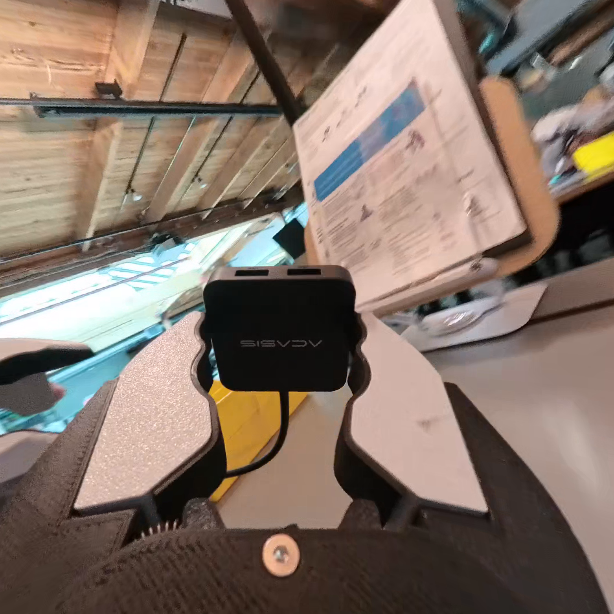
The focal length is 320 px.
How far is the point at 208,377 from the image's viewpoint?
10.1 centimetres

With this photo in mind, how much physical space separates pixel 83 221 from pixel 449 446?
18.397 feet

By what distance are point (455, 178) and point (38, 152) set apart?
4268mm

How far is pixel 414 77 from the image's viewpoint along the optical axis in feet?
1.61

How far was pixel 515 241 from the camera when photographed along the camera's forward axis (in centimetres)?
37.1

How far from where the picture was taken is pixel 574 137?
1.74m

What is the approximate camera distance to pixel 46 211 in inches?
158.33

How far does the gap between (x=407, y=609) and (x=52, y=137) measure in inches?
172.57

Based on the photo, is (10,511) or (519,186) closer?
(10,511)

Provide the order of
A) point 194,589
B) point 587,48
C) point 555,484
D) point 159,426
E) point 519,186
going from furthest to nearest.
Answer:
point 587,48 > point 519,186 > point 555,484 > point 159,426 > point 194,589

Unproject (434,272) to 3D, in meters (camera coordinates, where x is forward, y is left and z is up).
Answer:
(0.423, -0.158, 0.038)

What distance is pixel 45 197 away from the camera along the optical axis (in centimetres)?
380.0

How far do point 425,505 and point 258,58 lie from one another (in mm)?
1129

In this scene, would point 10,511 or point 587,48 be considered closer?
point 10,511

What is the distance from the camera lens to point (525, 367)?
13.20 inches

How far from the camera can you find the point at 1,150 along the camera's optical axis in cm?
291.1

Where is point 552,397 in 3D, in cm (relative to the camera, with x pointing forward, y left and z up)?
(27.5, -20.2, -7.9)

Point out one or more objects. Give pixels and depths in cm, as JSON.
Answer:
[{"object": "black switch", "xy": [278, 339], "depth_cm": 13.3}]
